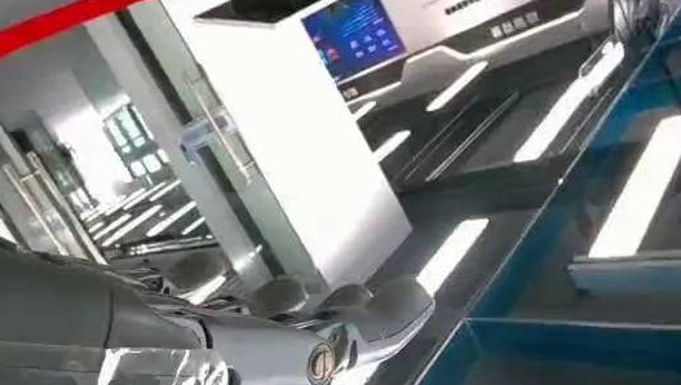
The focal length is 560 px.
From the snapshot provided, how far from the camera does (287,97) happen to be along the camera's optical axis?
3789mm

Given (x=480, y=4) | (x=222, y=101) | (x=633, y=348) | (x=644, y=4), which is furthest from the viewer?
(x=480, y=4)

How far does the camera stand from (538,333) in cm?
237.7

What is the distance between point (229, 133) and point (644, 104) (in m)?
3.200

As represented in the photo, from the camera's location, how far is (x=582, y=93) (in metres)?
4.791

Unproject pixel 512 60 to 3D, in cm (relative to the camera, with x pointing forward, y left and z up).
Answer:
(827.8, -247.8, 193.9)

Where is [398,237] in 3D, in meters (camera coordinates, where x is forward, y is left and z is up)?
(4.400, -0.435, -0.336)

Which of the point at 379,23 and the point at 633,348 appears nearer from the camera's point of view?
the point at 633,348

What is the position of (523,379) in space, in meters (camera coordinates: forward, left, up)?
(2.429, -0.747, -0.765)

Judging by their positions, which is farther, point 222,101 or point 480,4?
point 480,4

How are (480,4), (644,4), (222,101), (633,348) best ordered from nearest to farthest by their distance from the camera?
(633,348)
(222,101)
(644,4)
(480,4)

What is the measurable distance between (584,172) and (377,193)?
4.660 ft

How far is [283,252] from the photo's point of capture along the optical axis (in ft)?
12.881

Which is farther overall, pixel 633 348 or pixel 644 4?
pixel 644 4

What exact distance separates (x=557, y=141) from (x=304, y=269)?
2.345m

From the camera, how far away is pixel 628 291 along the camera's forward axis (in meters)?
2.526

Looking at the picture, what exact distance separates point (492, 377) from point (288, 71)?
2338mm

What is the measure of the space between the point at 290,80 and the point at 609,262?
2.249 metres

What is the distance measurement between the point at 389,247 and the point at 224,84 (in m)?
1.779

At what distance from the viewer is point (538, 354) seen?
243.9cm

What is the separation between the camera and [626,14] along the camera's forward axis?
4.761 metres

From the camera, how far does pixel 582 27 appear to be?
24.466ft

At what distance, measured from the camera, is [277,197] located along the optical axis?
3603mm
